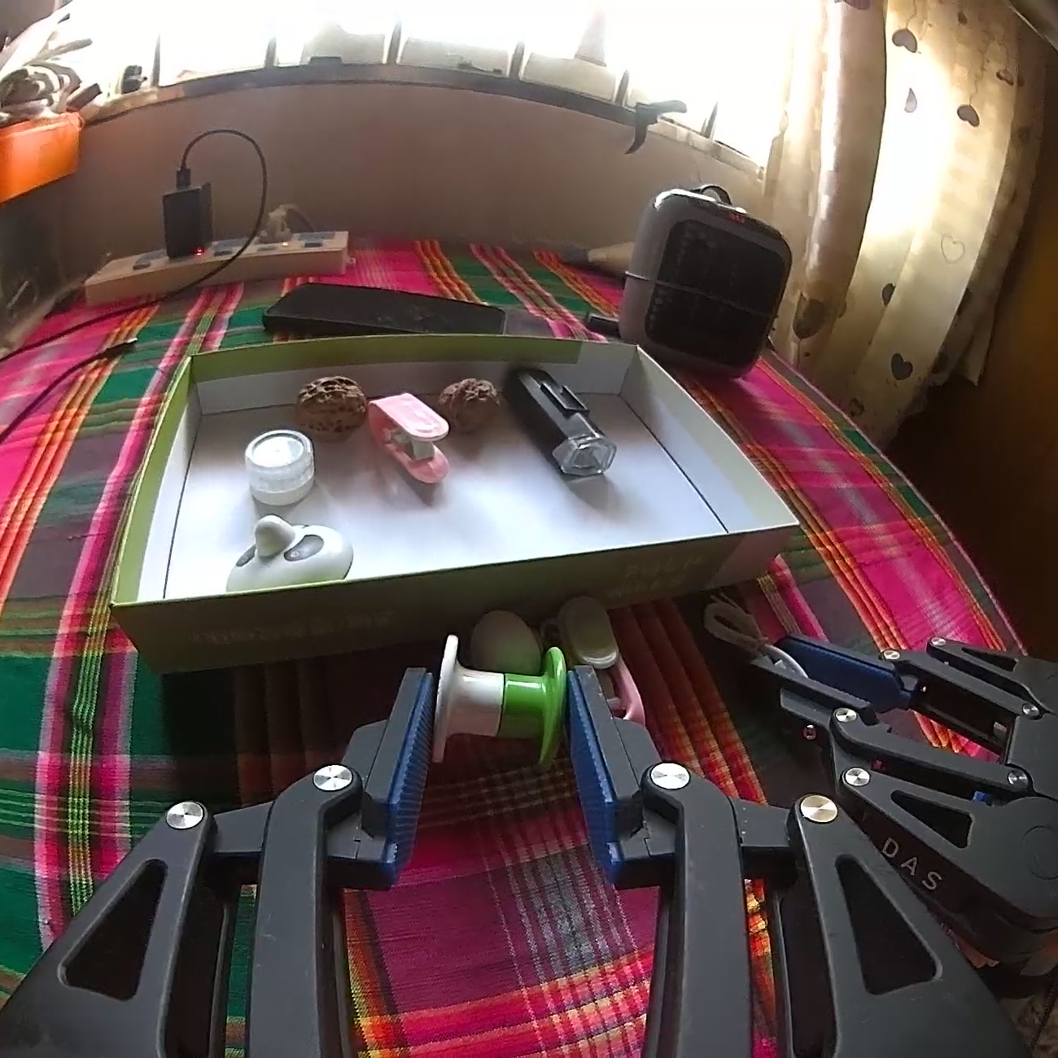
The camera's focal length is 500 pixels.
[request] Suppose the gripper picks items starting from the bottom of the frame and working up. Which of the white-and-green spool or the pink clip does it pick first?
[A] the pink clip
[B] the white-and-green spool
[reply] [B] the white-and-green spool
[request] Would it be wrong to say the white jar is in the right half of the picture?
[A] yes
[B] no
[reply] [A] yes
[request] Going left to right through the image, is the white-and-green spool the first of the white gadget and the white-and-green spool you would count?
[A] yes
[B] no
[reply] [B] no
[request] If the box drawn around the white jar is expanded until it covers the black flashlight too, which vertical edge of the box stays where it was, the left or right one?
[A] right
[B] left
[reply] [B] left
[request] In normalised coordinates running from -1 at the left edge to +1 at the right edge, is the white gadget's horizontal coordinate positive or negative?
[A] positive
[B] negative
[reply] [B] negative
[request] If the white jar were put where the dark phone is and the dark phone where the white jar is, would the dark phone be moving toward the camera?
[A] no
[B] yes
[reply] [B] yes
